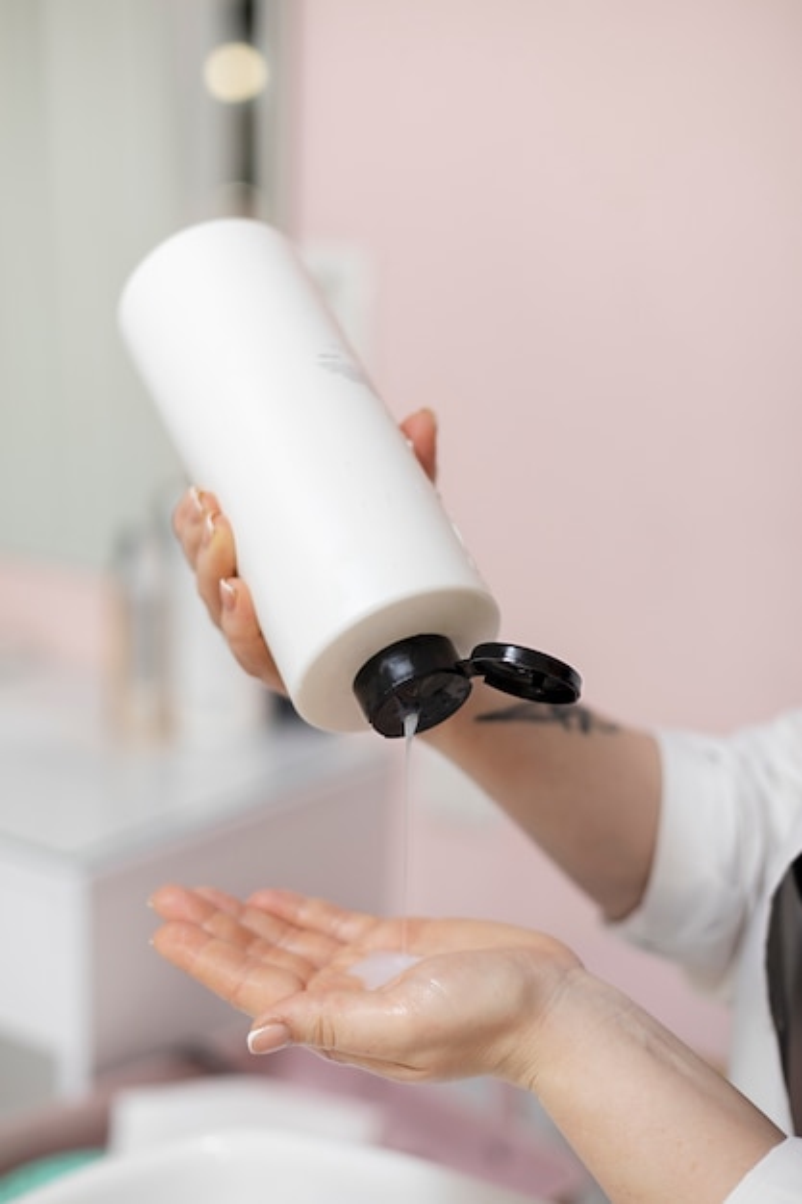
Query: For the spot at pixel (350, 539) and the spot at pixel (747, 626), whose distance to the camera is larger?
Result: spot at pixel (747, 626)
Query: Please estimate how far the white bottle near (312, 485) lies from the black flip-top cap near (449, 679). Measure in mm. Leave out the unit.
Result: 98
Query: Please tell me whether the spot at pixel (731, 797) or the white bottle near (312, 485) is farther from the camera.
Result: spot at pixel (731, 797)
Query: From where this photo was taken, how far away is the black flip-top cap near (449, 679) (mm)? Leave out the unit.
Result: 977
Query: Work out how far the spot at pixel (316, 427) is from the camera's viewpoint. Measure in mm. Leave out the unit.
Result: 991
